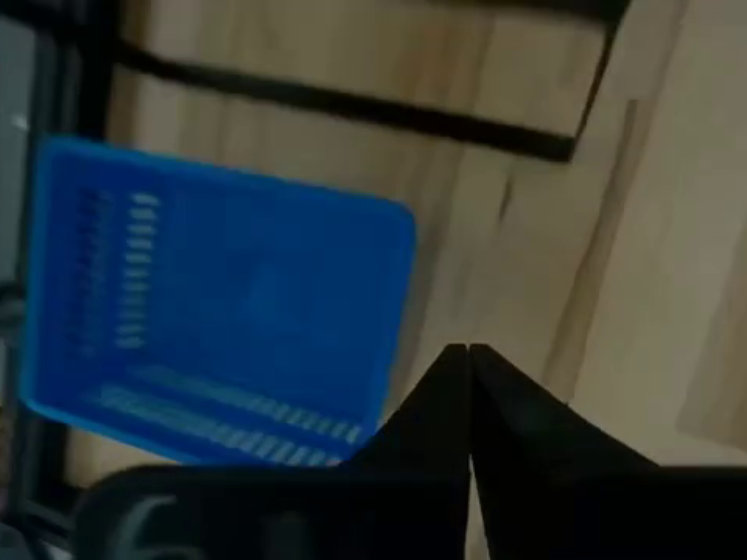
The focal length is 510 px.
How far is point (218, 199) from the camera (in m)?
0.238
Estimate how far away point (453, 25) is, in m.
0.207
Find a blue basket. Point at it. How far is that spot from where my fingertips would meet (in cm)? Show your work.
Where the fingertips would meet: pixel (474, 373), depth ≈ 11.0 cm
Blue basket: pixel (215, 293), depth ≈ 24.5 cm
Ahead = object depth − fingertip depth = 24.5 − 11.0 = 13.5 cm
Right of the fingertips ≈ -11.4 cm
Down from the fingertips ≈ -1.5 cm
Straight-line distance = √(ahead² + right² + down²) = √(13.5² + (-11.4)² + (-1.5)²) = 17.7 cm
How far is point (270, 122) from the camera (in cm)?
22.9
